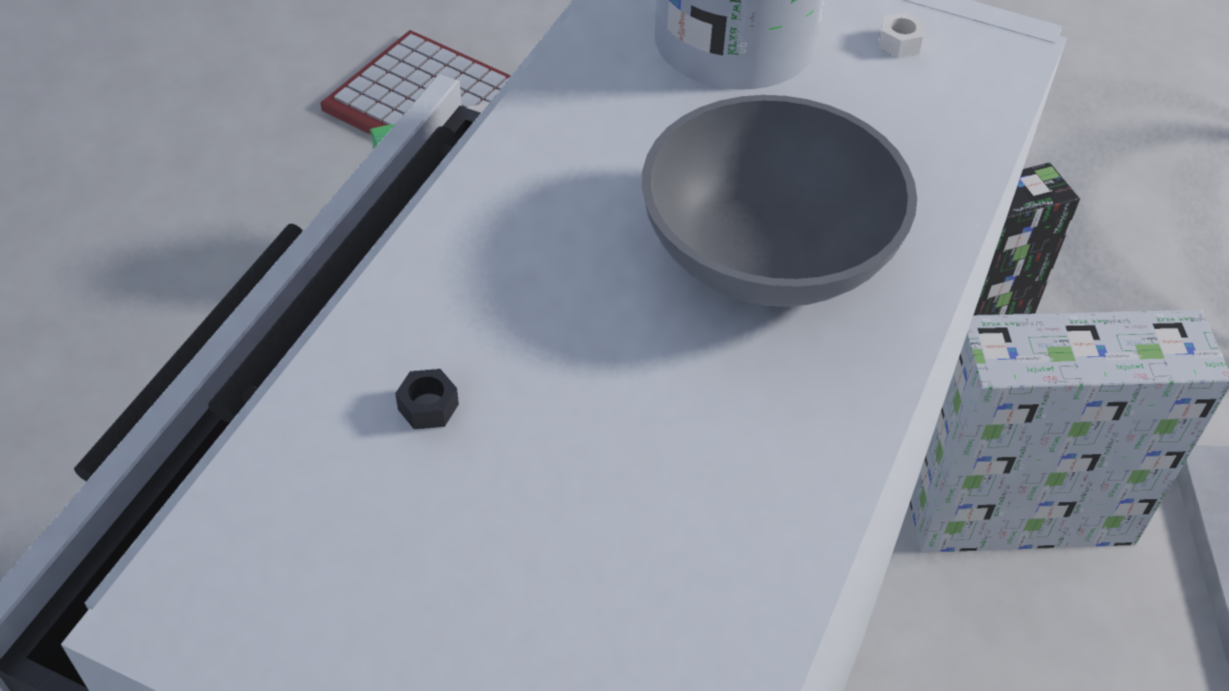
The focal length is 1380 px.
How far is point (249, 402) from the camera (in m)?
0.435
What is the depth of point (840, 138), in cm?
46.6
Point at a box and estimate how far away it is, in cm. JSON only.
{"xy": [1066, 428], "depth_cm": 86.6}
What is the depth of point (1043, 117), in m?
1.279
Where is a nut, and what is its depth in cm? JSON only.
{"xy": [426, 386], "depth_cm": 41.8}
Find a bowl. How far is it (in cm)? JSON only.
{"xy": [778, 199], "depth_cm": 47.3}
